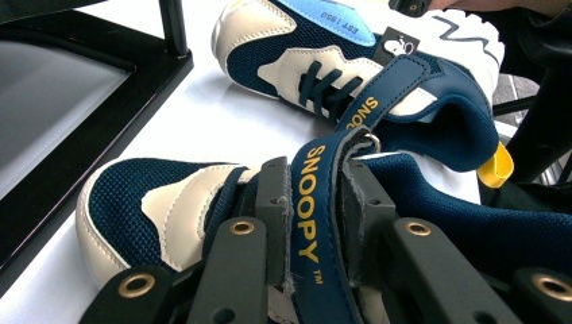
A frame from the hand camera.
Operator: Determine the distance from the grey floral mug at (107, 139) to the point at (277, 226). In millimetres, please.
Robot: Not visible.
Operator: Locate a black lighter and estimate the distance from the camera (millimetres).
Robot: Not visible.
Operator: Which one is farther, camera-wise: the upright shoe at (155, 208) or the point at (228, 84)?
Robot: point at (228, 84)
